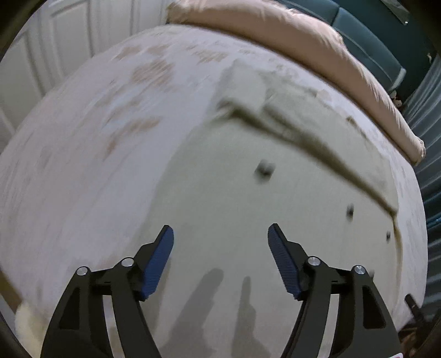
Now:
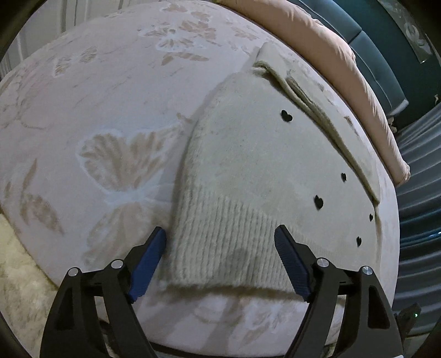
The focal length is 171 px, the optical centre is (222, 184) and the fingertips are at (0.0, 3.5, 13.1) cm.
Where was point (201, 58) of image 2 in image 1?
[151, 125]
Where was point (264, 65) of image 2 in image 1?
[230, 102]
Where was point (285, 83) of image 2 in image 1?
[260, 118]
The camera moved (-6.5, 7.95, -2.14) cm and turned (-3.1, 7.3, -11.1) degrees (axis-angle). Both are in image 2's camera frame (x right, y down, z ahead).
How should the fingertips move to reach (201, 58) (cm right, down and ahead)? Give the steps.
Same point in image 1: (151, 125)
Lens distortion: large, but it mostly cancels out here
Without the rotation = (151, 125) rotated by (3.1, -7.3, 11.1) degrees = (137, 95)
Shift in x = 137 - 201 = -64 px
Pixels from centre = 137 - 222 = -85 px
Depth = (focal length · move right - pixels from centre · move ahead) / shift = (171 · (-6.5) - (-85) · (-2.14)) / (-64) = (-1111.5 - 181.9) / (-64) = -1293.4 / (-64) = 20.2 cm
Right of the camera ≈ -3.1 cm
Down from the camera ≈ -18.8 cm
From the fingertips = (right, down, depth) - fingertips = (-3.1, -18.8, 20.2) - (0.0, 3.5, 13.1) = (-3.1, -22.3, 7.1) cm
Would closing now pinch that exact spot? no
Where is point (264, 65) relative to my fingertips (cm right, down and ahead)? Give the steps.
Same point in image 1: (230, 102)
Lens distortion: too large to triangulate
Depth by eye ≈ 22.7 cm
Right of the camera ≈ 7.1 cm
Down from the camera ≈ -19.9 cm
From the fingertips = (right, down, depth) - fingertips = (7.1, -19.9, 22.7) - (0.0, 3.5, 13.1) = (7.1, -23.4, 9.6) cm
Would closing now pinch that exact spot? no
